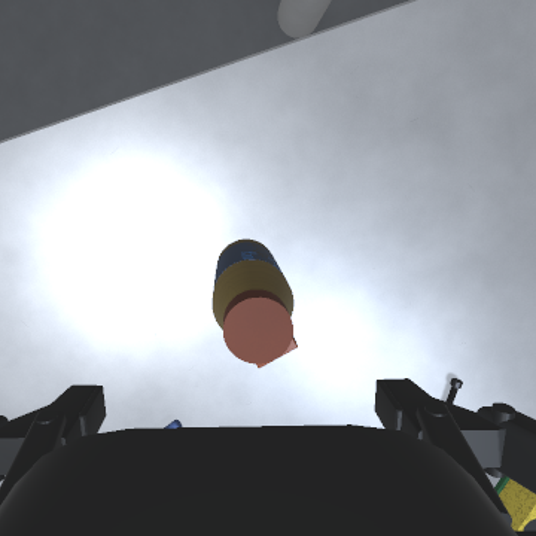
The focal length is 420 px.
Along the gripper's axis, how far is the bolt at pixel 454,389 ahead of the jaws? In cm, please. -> About 18 cm, forward only.
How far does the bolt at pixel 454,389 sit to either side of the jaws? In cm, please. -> Roughly 17 cm to the right.
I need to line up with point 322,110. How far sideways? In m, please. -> Roughly 0.06 m to the right for point 322,110.
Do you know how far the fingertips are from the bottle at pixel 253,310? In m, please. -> My estimate: 0.06 m.
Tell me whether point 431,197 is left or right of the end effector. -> Going by the photo, right.
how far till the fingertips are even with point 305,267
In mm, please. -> Approx. 187 mm.
